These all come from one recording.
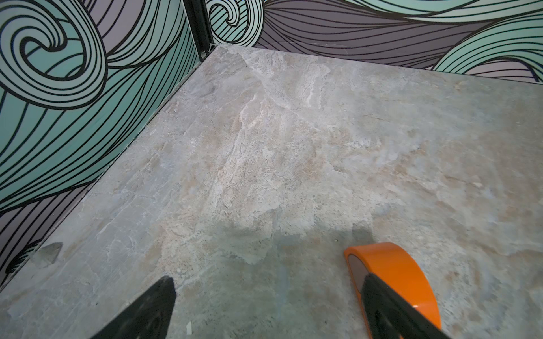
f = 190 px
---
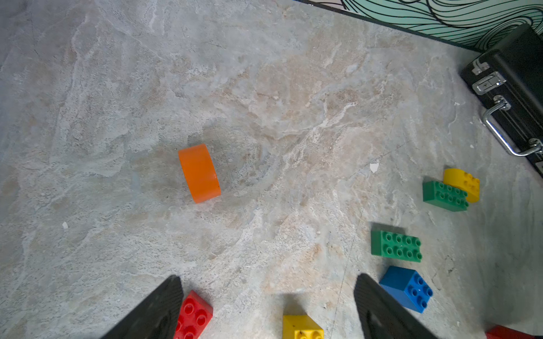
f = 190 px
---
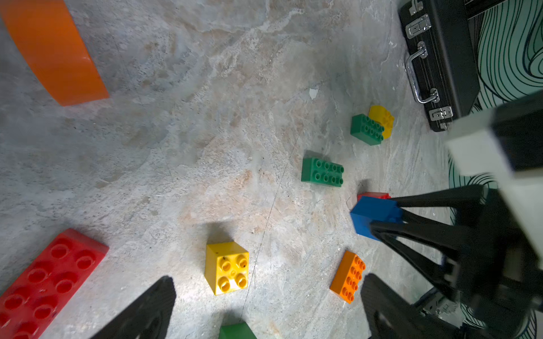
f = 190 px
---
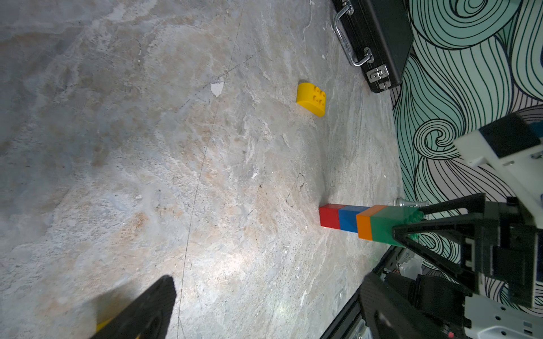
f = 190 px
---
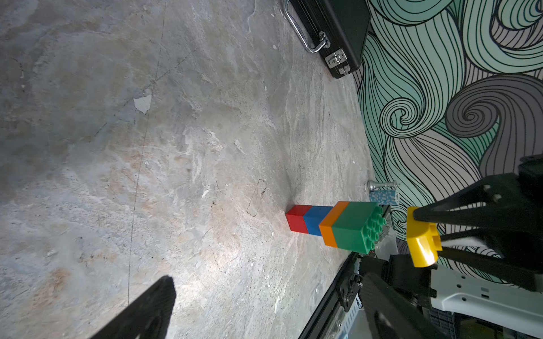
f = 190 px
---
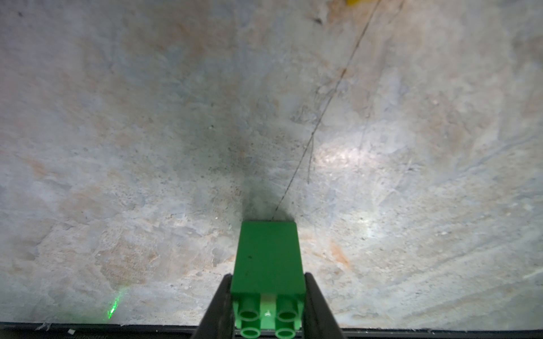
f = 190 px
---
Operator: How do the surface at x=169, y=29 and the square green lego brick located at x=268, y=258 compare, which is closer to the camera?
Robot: The surface at x=169, y=29
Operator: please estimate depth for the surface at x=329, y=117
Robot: 8.4 centimeters
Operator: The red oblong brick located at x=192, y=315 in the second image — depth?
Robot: 18.7 centimeters
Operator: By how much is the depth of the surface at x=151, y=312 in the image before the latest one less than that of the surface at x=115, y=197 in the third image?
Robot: 8.8 centimeters
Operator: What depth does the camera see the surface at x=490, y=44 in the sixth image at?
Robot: 6.9 centimeters
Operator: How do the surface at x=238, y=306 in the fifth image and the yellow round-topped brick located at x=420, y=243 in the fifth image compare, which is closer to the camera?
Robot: The yellow round-topped brick located at x=420, y=243 in the fifth image
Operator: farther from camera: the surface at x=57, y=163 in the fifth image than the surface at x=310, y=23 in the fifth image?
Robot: No
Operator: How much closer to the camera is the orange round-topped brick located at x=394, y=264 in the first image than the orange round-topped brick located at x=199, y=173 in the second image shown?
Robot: 7.8 centimeters
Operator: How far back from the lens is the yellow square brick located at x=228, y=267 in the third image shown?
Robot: 17.0 centimeters
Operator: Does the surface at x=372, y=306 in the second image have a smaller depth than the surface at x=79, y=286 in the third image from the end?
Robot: Yes
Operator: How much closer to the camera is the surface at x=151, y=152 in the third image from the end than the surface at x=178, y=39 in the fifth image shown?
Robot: 4.3 centimeters
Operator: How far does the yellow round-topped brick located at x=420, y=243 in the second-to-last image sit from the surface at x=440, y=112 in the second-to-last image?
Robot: 53.0 centimeters
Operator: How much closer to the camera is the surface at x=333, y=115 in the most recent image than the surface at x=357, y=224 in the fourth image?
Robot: 18.8 centimeters
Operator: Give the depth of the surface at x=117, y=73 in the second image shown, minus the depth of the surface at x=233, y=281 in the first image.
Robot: 9.6 centimeters
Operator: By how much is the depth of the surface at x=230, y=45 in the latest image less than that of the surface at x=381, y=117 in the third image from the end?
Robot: 45.8 centimeters
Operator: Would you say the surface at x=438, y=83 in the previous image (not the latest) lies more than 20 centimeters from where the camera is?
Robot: Yes
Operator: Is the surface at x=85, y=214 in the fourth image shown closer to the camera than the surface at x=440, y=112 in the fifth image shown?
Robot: Yes
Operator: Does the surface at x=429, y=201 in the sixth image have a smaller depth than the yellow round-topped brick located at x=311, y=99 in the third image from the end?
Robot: Yes
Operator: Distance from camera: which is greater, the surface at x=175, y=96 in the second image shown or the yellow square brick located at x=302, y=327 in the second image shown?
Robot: The surface at x=175, y=96 in the second image shown
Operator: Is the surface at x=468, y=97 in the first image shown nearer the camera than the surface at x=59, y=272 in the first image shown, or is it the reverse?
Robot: The surface at x=59, y=272 in the first image shown
